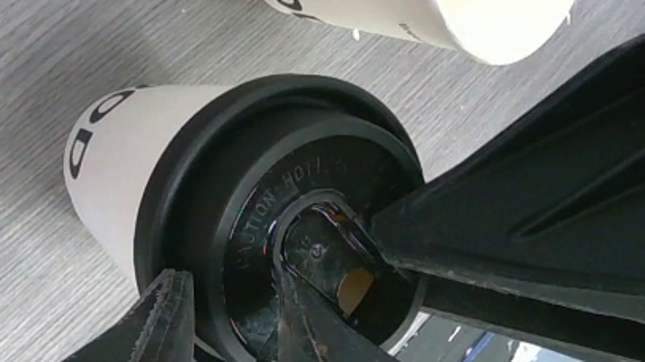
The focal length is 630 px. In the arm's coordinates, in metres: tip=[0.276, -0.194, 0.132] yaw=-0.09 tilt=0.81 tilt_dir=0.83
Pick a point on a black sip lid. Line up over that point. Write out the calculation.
Black sip lid: pixel (277, 219)
Going straight down, the gripper lands at: (228, 279)
Error right in the image ~ 0.014 m
Error up in the image ~ 0.012 m
Image right, in the arm's axes = (cos(yaw), sin(yaw)) = (cos(-0.09), sin(-0.09)) = (0.996, -0.090)
Image up, in the arm's axes = (-sin(yaw), cos(yaw)) = (0.090, 0.996)
Move = error right * image right + error up * image up = 0.014 * (0.996, -0.090) + 0.012 * (0.090, 0.996) = (0.015, 0.011) m
Target = tip + move = (0.276, -0.194) + (0.015, 0.011) = (0.291, -0.183) m
Length of the move = sqrt(0.015**2 + 0.011**2) = 0.019 m
Lined up already (within 0.02 m)? 0.019 < 0.02, so yes
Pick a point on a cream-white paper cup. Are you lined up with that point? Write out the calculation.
Cream-white paper cup: pixel (105, 156)
Going straight down, the gripper lands at: (228, 279)
Error right in the image ~ -0.006 m
Error up in the image ~ 0.022 m
Image right, in the arm's axes = (cos(yaw), sin(yaw)) = (cos(-0.09), sin(-0.09)) = (0.996, -0.090)
Image up, in the arm's axes = (-sin(yaw), cos(yaw)) = (0.090, 0.996)
Move = error right * image right + error up * image up = -0.006 * (0.996, -0.090) + 0.022 * (0.090, 0.996) = (-0.004, 0.022) m
Target = tip + move = (0.276, -0.194) + (-0.004, 0.022) = (0.272, -0.172) m
Length of the move = sqrt((-0.004)**2 + 0.022**2) = 0.022 m
Lined up (within 0.02 m)? 0.022 >= 0.02, so no
